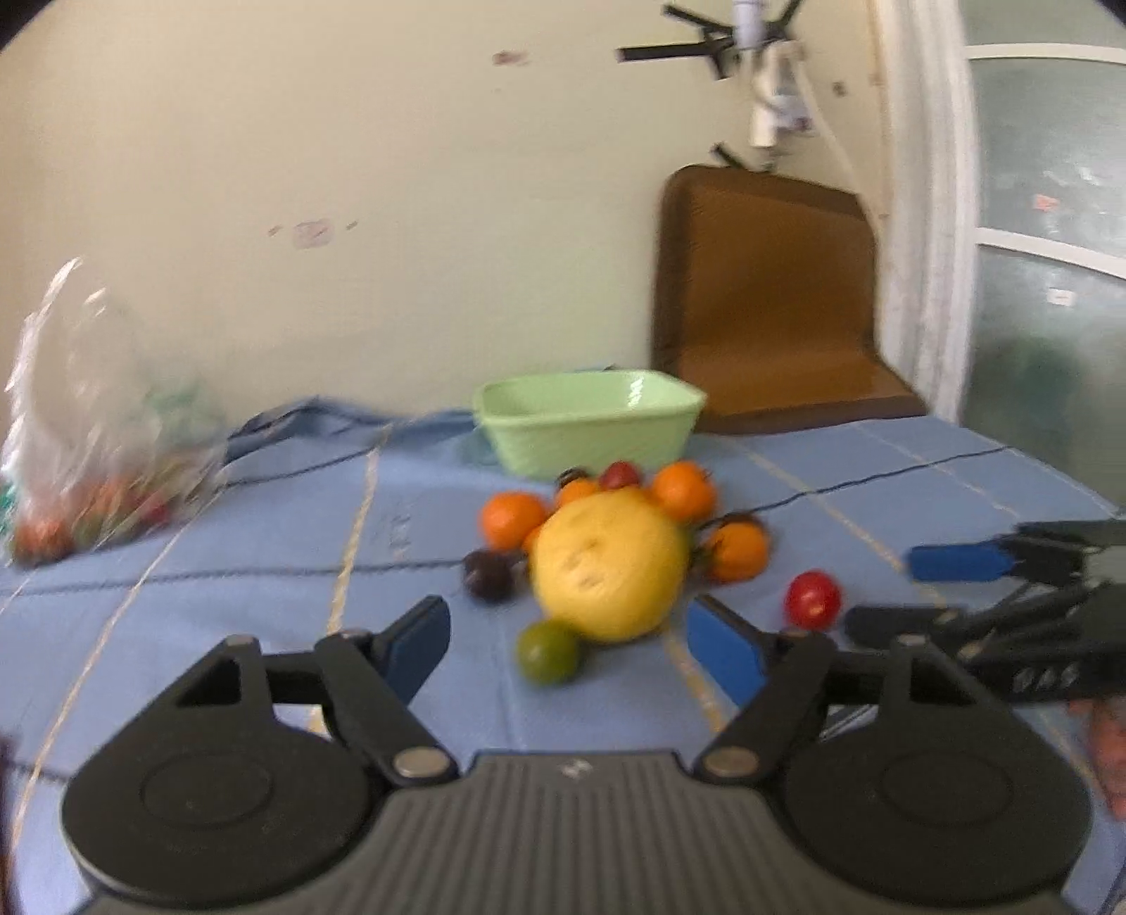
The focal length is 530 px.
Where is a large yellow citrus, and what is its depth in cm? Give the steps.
Pixel: (611, 557)
Edges: (554, 513), (662, 621)
Apparent span = √((662 - 554)² + (621 - 513)²) = 153 px
Physical span ≈ 6.6 cm
Distance = focal length × physical span / apparent span = 530 × 6.6 / 153 = 22.9 cm
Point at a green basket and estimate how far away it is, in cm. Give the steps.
Pixel: (545, 424)
Edges: (486, 432), (699, 413)
Apparent span = √((699 - 486)² + (432 - 413)²) = 214 px
Physical span ≈ 15.9 cm
Distance = focal length × physical span / apparent span = 530 × 15.9 / 214 = 39.4 cm
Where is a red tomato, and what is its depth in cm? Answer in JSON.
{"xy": [811, 595], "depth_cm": 21.9}
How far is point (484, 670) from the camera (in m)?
0.22
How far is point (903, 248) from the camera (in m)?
0.61
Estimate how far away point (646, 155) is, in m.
0.48
